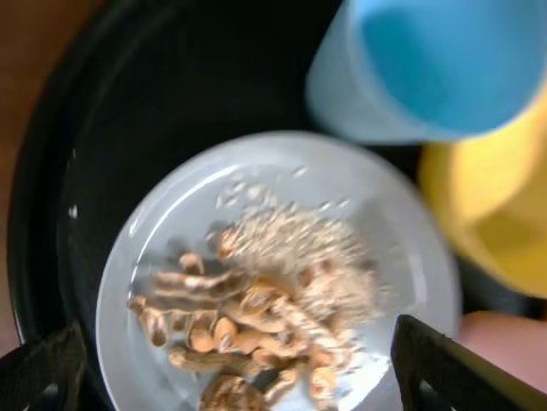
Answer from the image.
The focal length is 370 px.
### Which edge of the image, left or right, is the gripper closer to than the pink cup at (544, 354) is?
left

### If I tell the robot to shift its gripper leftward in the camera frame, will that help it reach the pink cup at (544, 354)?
no

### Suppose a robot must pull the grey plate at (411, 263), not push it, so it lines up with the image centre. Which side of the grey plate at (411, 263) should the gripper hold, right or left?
left

